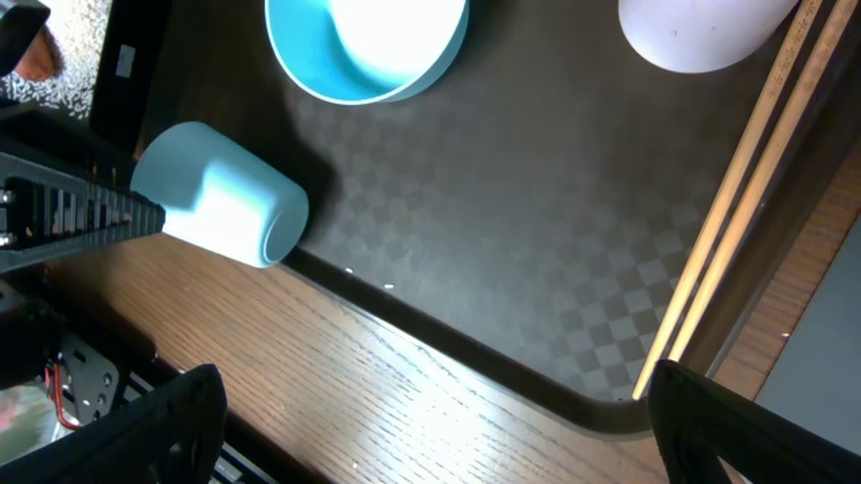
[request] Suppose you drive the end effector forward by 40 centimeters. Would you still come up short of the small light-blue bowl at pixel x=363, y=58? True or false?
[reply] False
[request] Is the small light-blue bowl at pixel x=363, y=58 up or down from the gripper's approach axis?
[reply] up
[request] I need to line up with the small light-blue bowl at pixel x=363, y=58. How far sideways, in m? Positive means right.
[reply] -0.042
